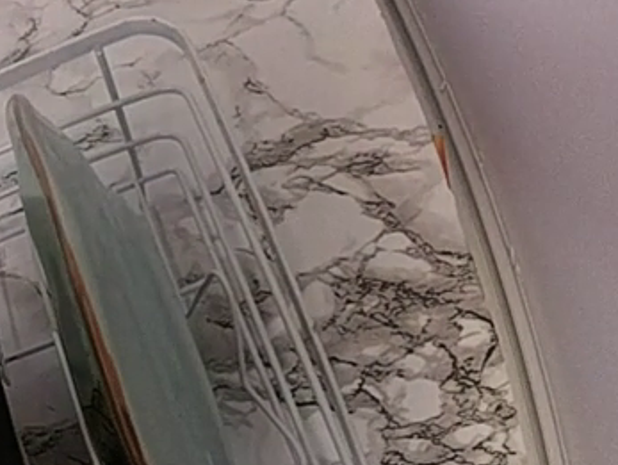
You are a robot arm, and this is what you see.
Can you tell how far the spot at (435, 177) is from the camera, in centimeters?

33.4 cm

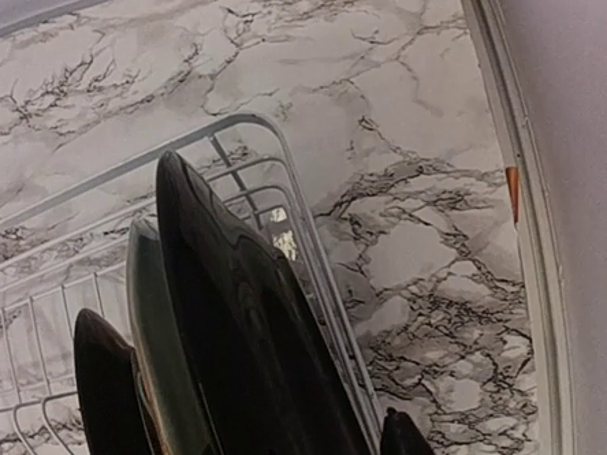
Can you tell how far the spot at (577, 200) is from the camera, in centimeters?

28.4 cm

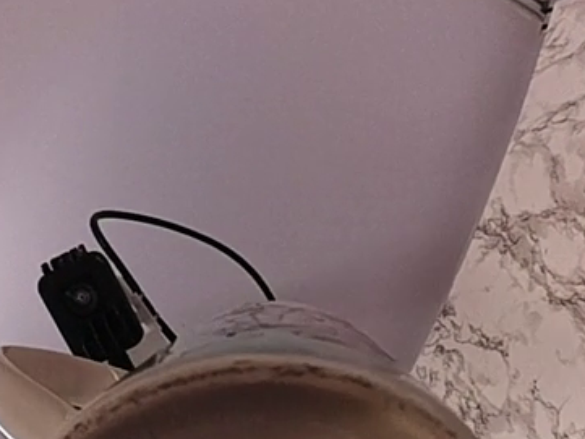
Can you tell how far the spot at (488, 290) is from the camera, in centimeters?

65.9 cm

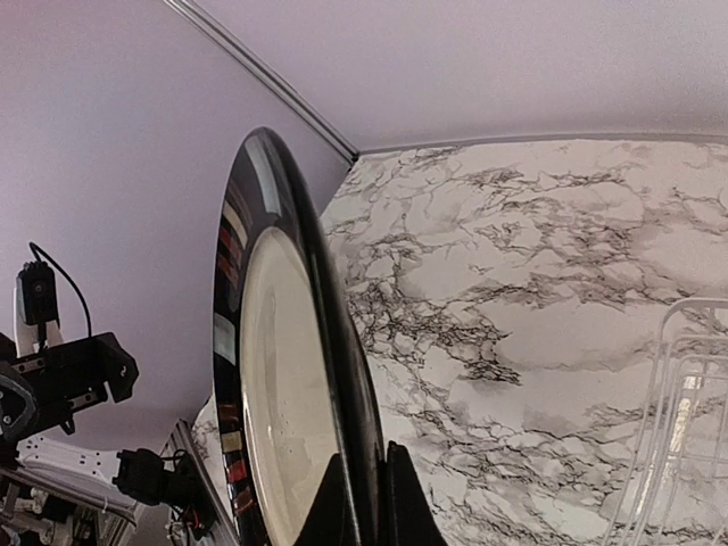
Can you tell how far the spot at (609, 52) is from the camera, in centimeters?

31.9 cm

